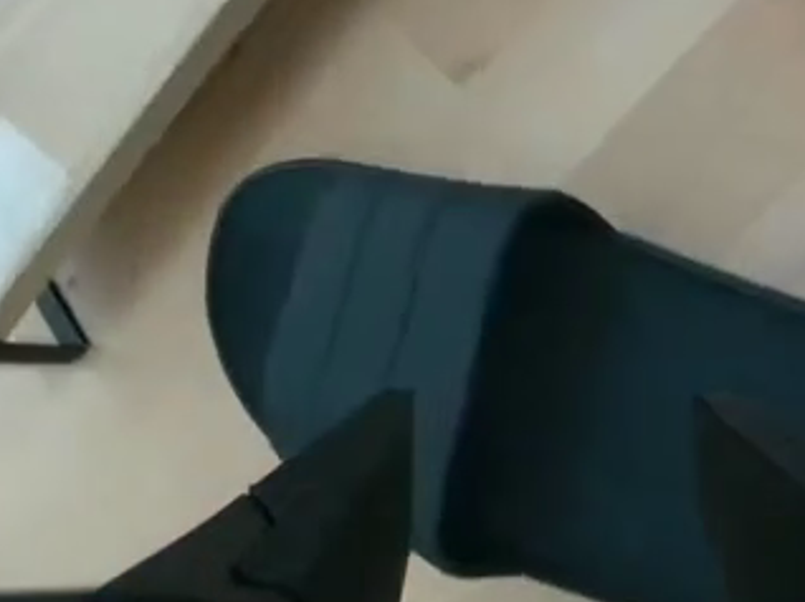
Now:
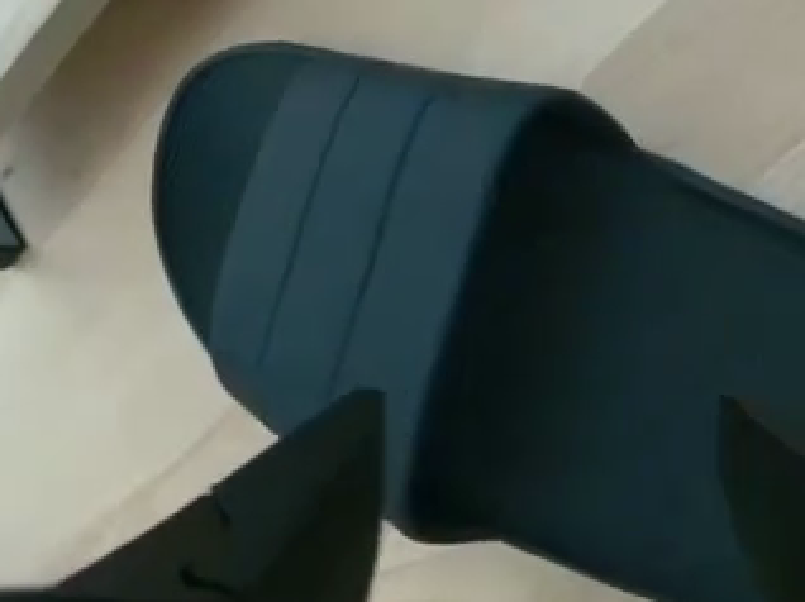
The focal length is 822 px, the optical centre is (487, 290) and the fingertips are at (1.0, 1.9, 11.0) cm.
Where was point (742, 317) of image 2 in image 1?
[716, 371]
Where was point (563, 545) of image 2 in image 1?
[579, 575]
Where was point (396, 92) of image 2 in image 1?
[412, 198]
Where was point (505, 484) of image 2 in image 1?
[525, 522]
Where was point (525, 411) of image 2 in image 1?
[537, 459]
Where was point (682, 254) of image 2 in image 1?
[661, 320]
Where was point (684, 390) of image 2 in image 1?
[672, 430]
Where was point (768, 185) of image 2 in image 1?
[731, 259]
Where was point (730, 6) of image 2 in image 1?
[688, 108]
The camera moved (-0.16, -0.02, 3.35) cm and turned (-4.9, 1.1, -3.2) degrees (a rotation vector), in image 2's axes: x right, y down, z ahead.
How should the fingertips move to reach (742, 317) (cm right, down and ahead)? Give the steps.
Same point in image 1: (716, 371)
Lens distortion: small
Corrected for the turn = (716, 371) rotated by (4.9, -1.1, 3.2) degrees = (695, 312)
Disparity in x = 695 - 742 = -47 px
Pixels from centre = 695 - 487 = 208 px
Depth = (focal length × move right - pixels from centre × move ahead) / disparity = (822 × (-0.16) - 208 × 3.35) / (-47) = (-131.52 - 696.8) / (-47) = -828.32 / (-47) = 17.6 cm
Right of the camera = (x - centre x) × depth / focal length = (742 - 487) × 17.6 / 822 = 5.5 cm
Down from the camera = (y - centre y) × depth / focal length = (317 - 290) × 17.6 / 822 = 0.6 cm
Offset = (right, down, depth) - fingertips = (5.5, 0.6, 17.6) - (1.0, 1.9, 11.0) = (4.5, -1.3, 6.6) cm
Between the fingers? no
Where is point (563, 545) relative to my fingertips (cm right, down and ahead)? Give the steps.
Same point in image 1: (579, 575)
Lens distortion: small
Corrected for the turn = (579, 575) rotated by (4.9, -1.1, 3.2) degrees = (547, 502)
Disparity in y = 502 - 545 = -43 px
Pixels from centre = 502 - 290 = 212 px
Depth = (focal length × move down - pixels from centre × move ahead) / disparity = (822 × (-0.02) - 212 × 3.35) / (-43) = (-16.44 - 710.2) / (-43) = -726.64 / (-43) = 16.9 cm
Right of the camera = (x - centre x) × depth / focal length = (563 - 487) × 16.9 / 822 = 1.6 cm
Down from the camera = (y - centre y) × depth / focal length = (545 - 290) × 16.9 / 822 = 5.2 cm
Offset = (right, down, depth) - fingertips = (1.6, 5.2, 16.9) - (1.0, 1.9, 11.0) = (0.6, 3.3, 5.9) cm
Between the fingers? no
